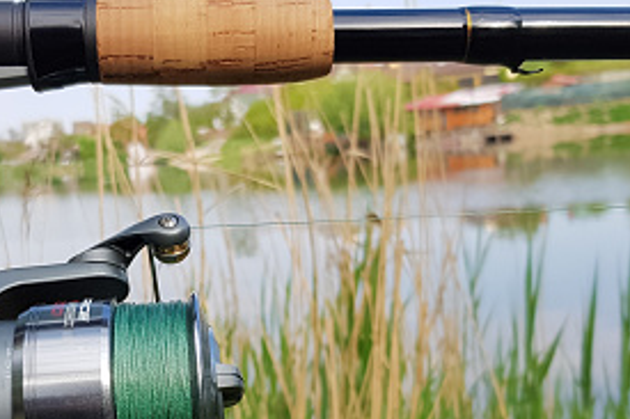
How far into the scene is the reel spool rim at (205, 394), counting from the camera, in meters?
Approximately 0.433 m.

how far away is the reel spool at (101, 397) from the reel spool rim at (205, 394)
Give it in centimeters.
Best guess: 2.6 cm.

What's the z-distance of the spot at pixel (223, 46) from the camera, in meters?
0.472 m, roughly.

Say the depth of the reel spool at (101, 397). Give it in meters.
Approximately 0.430 m.

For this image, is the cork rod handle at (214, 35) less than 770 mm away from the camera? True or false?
True.

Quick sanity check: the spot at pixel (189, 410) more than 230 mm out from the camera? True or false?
True.

